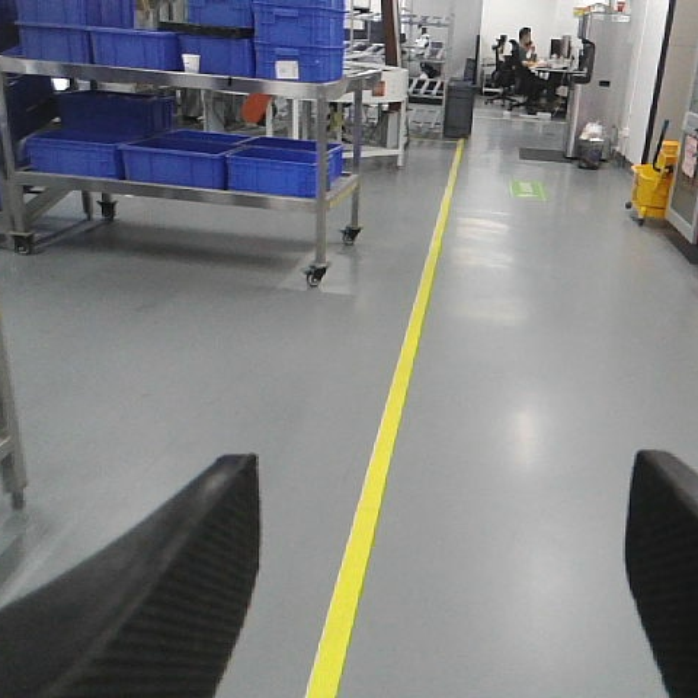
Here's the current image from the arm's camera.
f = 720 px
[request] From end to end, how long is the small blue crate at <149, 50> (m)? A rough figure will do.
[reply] 0.4 m
